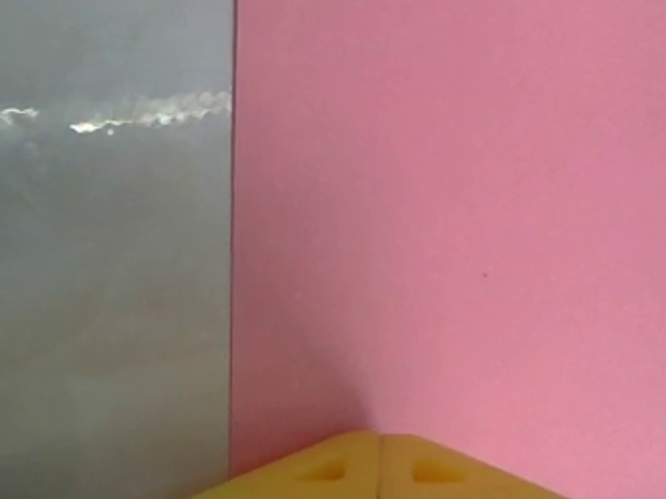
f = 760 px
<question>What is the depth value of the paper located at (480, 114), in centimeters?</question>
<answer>8.7</answer>
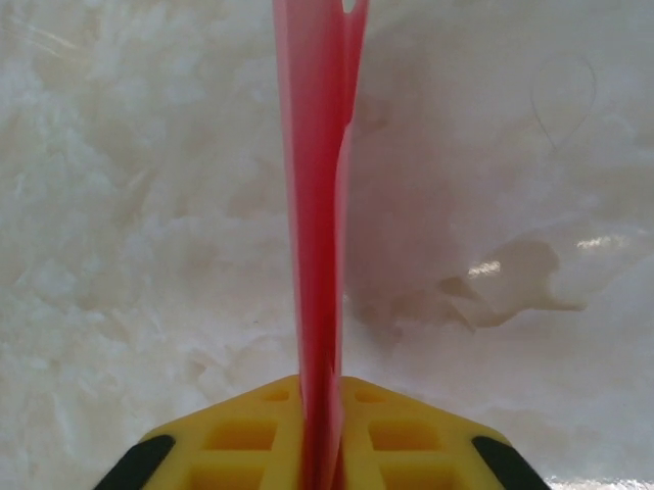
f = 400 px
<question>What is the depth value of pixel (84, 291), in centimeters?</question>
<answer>24.2</answer>
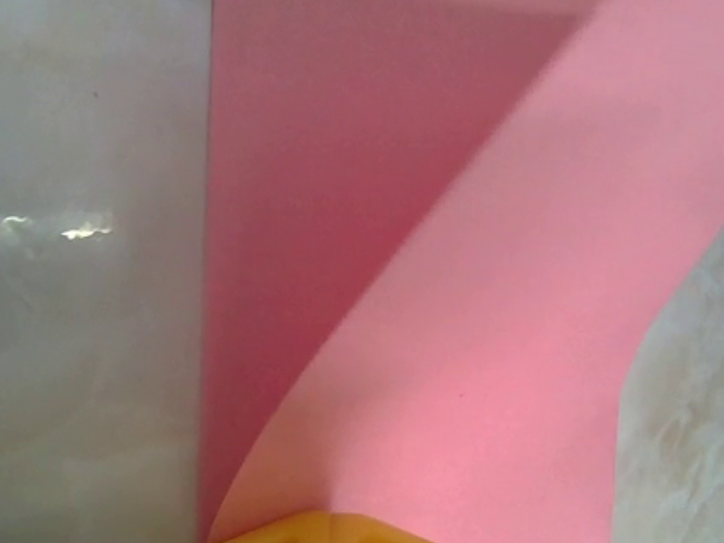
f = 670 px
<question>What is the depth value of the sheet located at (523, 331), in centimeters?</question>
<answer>9.7</answer>
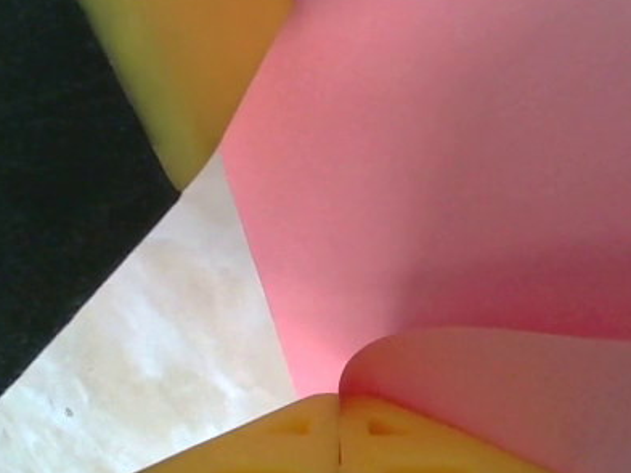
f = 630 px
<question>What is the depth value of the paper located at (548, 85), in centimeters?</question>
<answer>7.3</answer>
